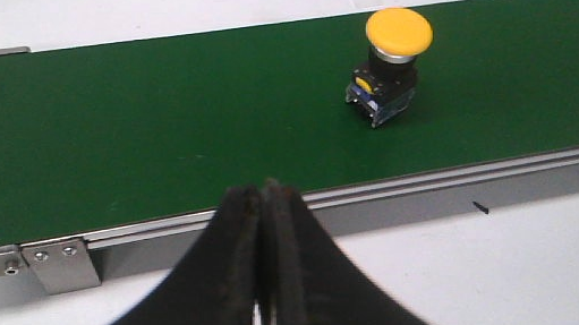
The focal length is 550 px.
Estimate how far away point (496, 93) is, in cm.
39.4
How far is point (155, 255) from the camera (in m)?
0.382
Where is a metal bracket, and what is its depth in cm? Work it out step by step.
Pixel: (60, 263)
Endpoints: (33, 270), (91, 259)
Size in pixels = sqrt((91 - 33)**2 + (270 - 259)**2) = 59 px
Real size ~ 3.5 cm
Distance from the camera = focal length * real size / size in pixels = 550 * 3.5 / 59 = 32.6 cm
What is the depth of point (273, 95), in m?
0.385
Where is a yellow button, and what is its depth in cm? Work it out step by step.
Pixel: (398, 31)
Endpoints: (366, 32), (432, 32)
Size in pixels = 432 - 366 = 66 px
Real size ~ 3.7 cm
Distance from the camera = focal length * real size / size in pixels = 550 * 3.7 / 66 = 30.8 cm
